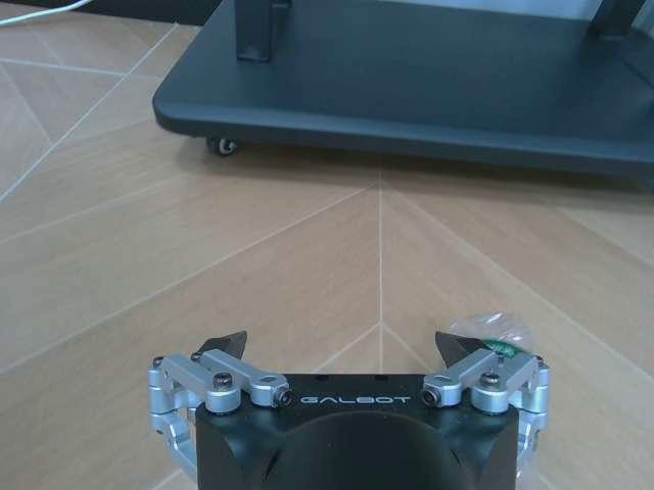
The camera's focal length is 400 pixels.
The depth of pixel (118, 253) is 370 millimeters.
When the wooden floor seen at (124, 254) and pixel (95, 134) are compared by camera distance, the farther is pixel (95, 134).
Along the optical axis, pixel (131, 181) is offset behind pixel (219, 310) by 106 millimeters.
